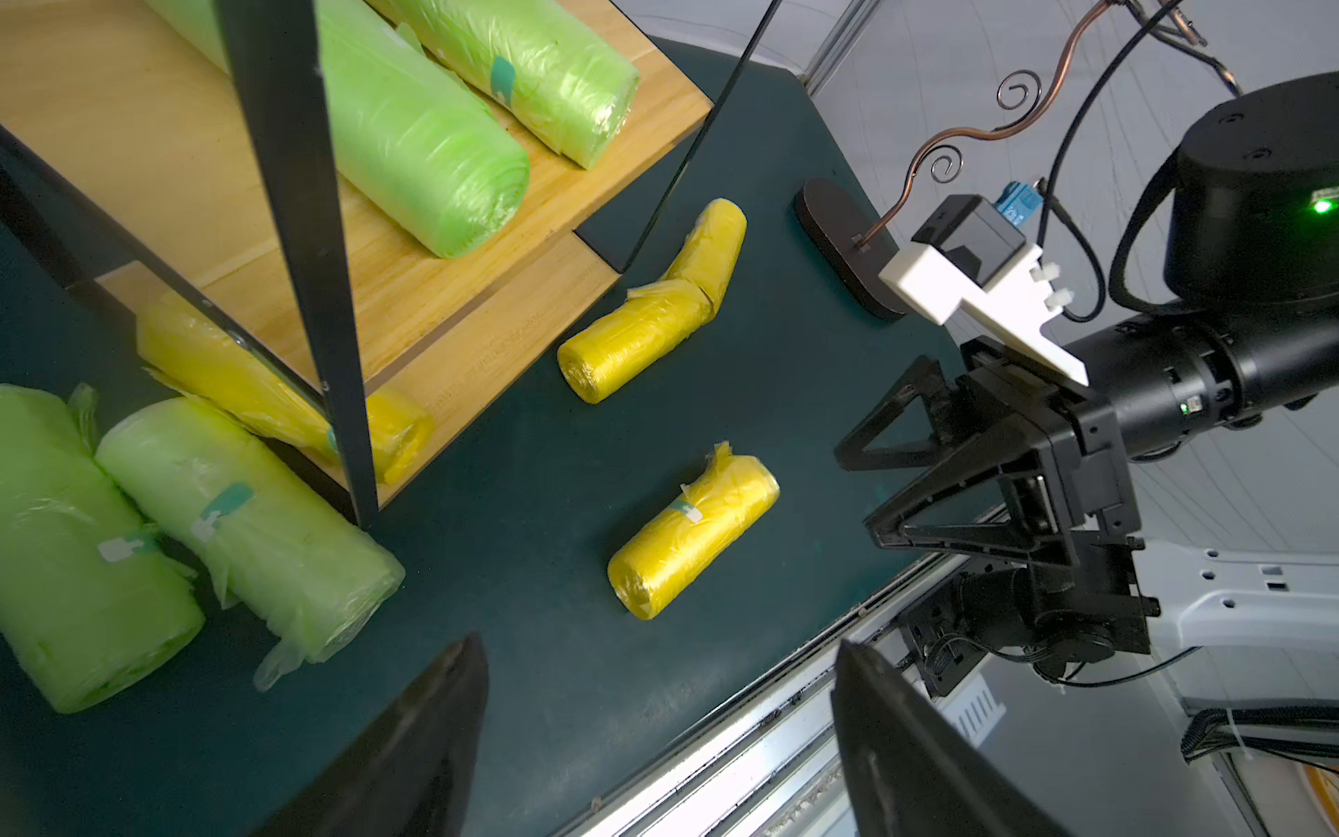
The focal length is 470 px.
Q: Suppose the lime green roll near (286, 556) stays put and the yellow roll near (718, 507) gets nudged away from it. Seen from the camera, does the yellow roll near (718, 507) slide right or left?
A: Right.
Q: Would the claim 'the lime green roll near (286, 556) sits to the left of the yellow roll near (718, 507) from the camera's view' be accurate?
A: Yes.
Q: If this were one lens of a stereo pair, which would show the smaller disparity between left and right images: the yellow roll near (718, 507) or the lime green roll near (286, 556)?
A: The yellow roll.
Q: Switching sharp focus from the yellow roll near (718, 507) to the lime green roll near (286, 556), should the focus distance move farther or nearer?
A: Nearer.
